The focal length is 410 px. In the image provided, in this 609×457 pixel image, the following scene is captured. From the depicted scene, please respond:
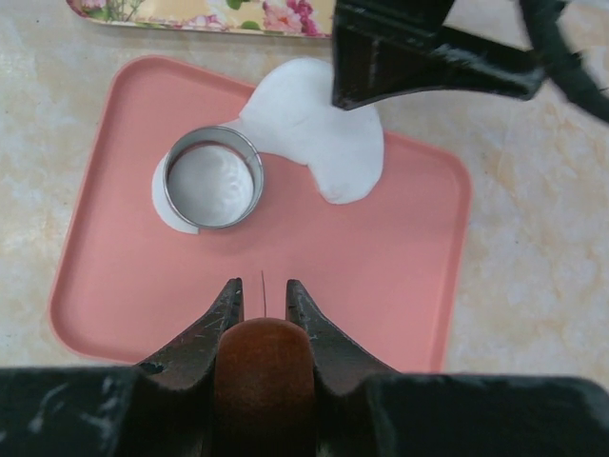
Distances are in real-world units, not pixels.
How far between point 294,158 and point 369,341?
0.161 m

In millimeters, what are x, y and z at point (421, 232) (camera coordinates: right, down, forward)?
(101, 4, 365)

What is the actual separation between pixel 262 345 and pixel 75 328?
0.802 feet

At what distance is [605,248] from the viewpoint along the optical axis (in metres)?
0.433

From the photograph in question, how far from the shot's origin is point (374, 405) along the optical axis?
3.9 centimetres

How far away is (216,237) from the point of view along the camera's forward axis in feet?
1.016

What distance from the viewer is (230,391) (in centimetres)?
8.1

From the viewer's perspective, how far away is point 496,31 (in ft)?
1.343

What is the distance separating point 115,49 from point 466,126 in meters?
0.308

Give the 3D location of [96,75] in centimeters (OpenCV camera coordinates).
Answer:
(-15.3, -11.2, 29.2)

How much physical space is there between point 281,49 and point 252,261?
6.89 inches

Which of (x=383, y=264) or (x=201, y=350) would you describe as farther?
(x=383, y=264)

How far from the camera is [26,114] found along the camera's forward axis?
276 millimetres

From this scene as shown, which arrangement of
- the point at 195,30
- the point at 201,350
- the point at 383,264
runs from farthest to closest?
1. the point at 383,264
2. the point at 195,30
3. the point at 201,350

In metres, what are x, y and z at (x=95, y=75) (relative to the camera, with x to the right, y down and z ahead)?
(-0.154, -0.112, 0.292)

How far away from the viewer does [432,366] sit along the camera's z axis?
1.176ft

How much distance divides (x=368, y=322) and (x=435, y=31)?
228 millimetres

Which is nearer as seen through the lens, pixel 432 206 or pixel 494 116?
pixel 432 206

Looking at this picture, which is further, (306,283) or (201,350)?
(306,283)

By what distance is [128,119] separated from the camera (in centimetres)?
29.5

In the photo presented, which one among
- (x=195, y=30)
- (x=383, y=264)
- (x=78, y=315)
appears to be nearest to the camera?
(x=78, y=315)

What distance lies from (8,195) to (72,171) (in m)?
0.045

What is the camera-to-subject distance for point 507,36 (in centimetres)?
41.3
